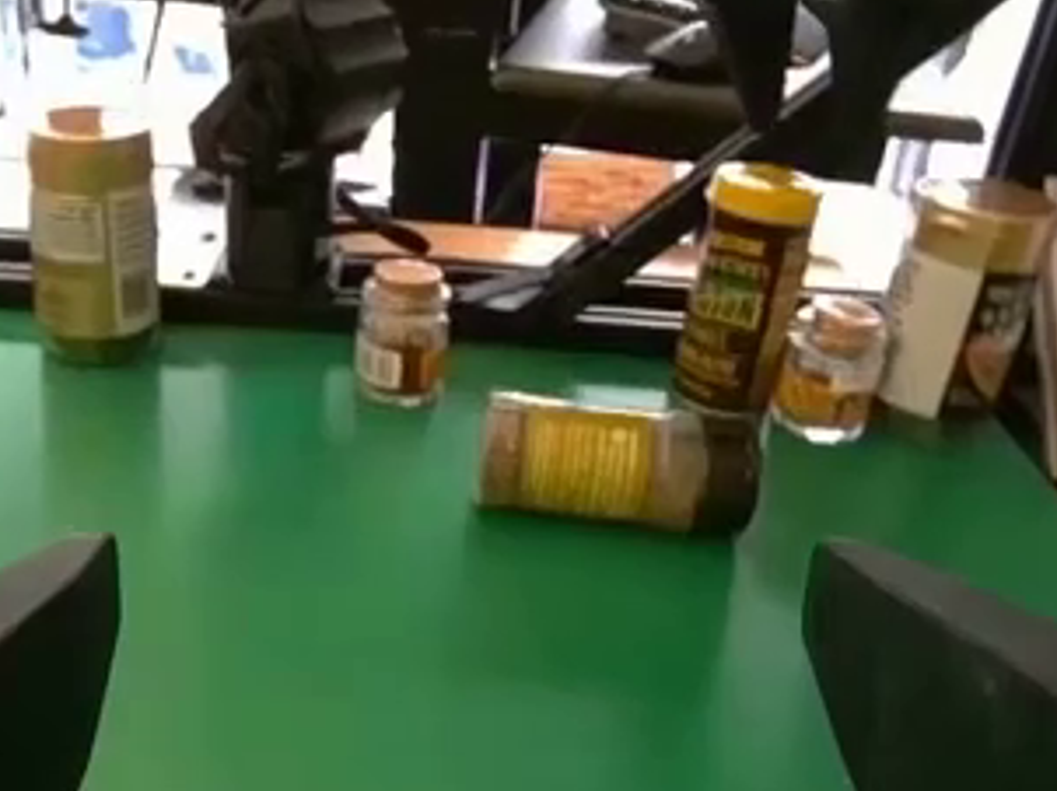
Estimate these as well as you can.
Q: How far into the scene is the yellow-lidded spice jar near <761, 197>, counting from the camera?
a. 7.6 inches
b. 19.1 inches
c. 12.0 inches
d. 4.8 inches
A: b
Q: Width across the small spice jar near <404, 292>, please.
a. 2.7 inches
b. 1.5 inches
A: b
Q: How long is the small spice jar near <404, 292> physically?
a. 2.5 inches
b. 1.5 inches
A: a
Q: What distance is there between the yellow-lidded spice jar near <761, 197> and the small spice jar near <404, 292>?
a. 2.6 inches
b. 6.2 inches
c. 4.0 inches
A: b
